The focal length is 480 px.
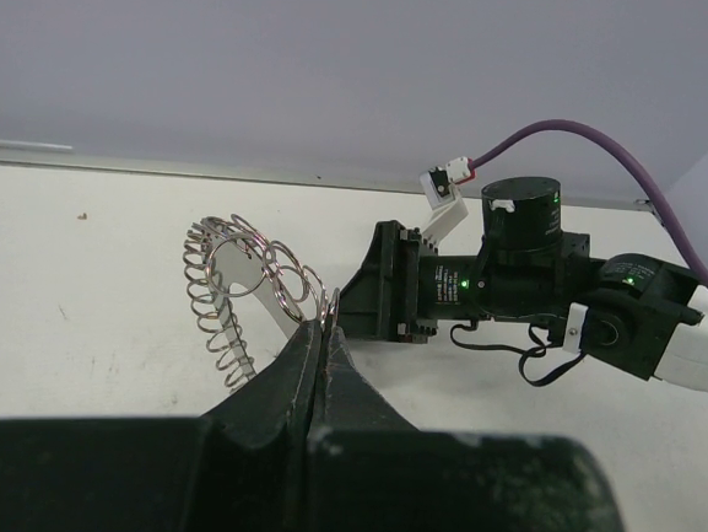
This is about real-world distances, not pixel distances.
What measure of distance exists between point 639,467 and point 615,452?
29 millimetres

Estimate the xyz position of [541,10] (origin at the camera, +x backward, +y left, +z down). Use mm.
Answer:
(-548, -209, -284)

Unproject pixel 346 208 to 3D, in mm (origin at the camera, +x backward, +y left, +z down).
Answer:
(-623, 10, -74)

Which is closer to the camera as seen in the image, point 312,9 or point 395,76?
point 312,9

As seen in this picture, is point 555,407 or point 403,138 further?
point 403,138

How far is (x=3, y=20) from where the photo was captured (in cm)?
43.5

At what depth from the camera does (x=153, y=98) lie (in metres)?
0.531

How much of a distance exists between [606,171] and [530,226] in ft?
1.851

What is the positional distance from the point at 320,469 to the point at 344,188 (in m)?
0.633

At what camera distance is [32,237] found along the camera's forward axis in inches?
17.95

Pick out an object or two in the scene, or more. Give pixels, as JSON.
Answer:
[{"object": "large wavy-rimmed silvery metal keyring", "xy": [247, 274]}]

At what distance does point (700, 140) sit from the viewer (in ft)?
2.615

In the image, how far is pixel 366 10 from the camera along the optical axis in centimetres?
50.5

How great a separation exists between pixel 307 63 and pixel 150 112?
0.614ft

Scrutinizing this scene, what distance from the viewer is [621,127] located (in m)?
0.733

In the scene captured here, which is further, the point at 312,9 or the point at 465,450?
the point at 312,9

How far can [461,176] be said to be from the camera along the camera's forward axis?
40.3 centimetres

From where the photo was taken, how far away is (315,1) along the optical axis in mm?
487
